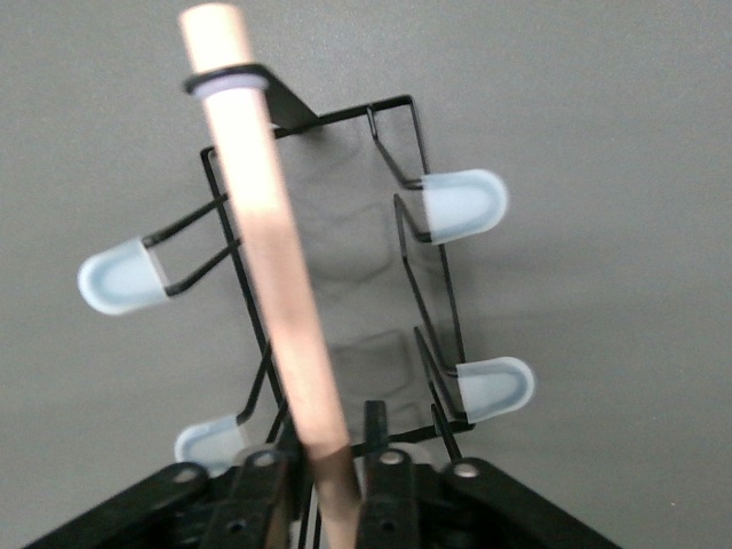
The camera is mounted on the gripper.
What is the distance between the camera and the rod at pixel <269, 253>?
around 4.1 inches
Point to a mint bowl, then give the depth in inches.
not in the image
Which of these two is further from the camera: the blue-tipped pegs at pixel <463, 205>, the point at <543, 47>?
the point at <543, 47>
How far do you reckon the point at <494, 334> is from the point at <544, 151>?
around 4.8 inches
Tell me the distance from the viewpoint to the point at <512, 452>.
around 12.6 inches
